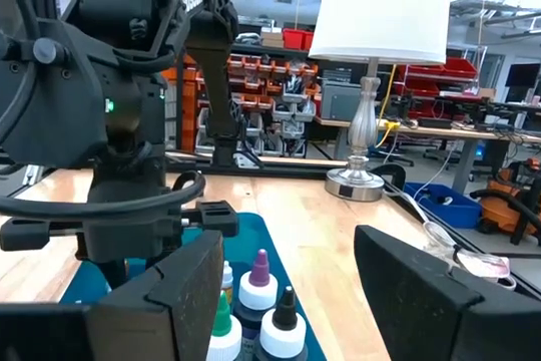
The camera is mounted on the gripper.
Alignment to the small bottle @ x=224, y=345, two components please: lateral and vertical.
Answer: It needs 1.1in left and 3.7in down.
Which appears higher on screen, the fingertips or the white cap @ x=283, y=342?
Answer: In the photo, the fingertips appear higher than the white cap @ x=283, y=342.
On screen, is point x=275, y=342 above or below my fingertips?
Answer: In the picture, point x=275, y=342 is below the fingertips.
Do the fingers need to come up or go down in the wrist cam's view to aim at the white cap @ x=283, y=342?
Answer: I'd say down.
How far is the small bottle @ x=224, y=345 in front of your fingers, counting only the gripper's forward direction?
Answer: 1.6in ahead.
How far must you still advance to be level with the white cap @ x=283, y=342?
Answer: Around 1.9in forward.
